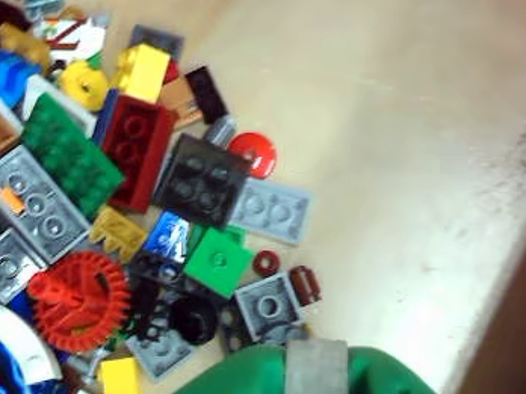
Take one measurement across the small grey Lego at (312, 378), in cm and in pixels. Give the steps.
Actual size ≈ 1.4 cm
Endpoints: (286, 378), (348, 378)
Size in the image = 348 − 286 = 62 px
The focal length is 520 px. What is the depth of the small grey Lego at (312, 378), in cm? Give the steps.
Distance = focal length × actual size / size in the image = 520 × 1.4 / 62 = 11.7 cm
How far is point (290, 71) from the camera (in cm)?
19.8
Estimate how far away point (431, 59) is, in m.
0.196
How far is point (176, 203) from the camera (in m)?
0.179
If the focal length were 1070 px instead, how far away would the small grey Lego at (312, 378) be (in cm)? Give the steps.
Distance = focal length × actual size / size in the image = 1070 × 1.4 / 62 = 24.2 cm
